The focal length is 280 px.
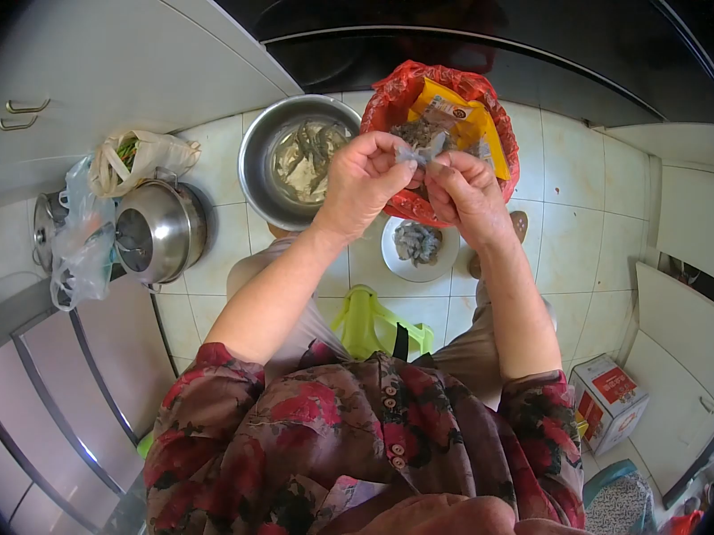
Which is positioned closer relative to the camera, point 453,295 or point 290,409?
point 290,409

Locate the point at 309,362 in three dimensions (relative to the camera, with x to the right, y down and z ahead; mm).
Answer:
(-74, 147, 402)

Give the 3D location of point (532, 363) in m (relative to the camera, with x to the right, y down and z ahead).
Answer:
(0.216, 0.114, 0.271)

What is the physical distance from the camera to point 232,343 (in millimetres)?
282

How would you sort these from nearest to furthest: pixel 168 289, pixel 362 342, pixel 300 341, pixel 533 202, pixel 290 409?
1. pixel 290 409
2. pixel 300 341
3. pixel 362 342
4. pixel 533 202
5. pixel 168 289

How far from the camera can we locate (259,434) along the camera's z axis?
0.669 ft

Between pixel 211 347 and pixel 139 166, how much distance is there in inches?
21.48

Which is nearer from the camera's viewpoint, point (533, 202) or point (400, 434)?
point (400, 434)

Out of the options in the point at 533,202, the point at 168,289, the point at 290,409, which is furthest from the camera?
the point at 168,289

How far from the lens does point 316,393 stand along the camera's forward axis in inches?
10.63

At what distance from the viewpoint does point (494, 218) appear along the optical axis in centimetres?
24.1

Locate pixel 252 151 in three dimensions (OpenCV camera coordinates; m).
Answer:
(-0.267, -0.301, 0.628)

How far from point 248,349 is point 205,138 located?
0.72m

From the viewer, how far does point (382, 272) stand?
2.493 ft

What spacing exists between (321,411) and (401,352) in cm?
24.4

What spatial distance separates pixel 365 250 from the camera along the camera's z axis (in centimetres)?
73.5

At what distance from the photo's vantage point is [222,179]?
2.355ft

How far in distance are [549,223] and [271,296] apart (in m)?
0.81

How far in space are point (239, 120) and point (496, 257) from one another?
2.535 ft

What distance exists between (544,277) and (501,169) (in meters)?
0.53

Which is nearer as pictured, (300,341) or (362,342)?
(300,341)

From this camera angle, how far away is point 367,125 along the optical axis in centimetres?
40.7

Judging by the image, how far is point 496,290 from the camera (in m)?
0.29
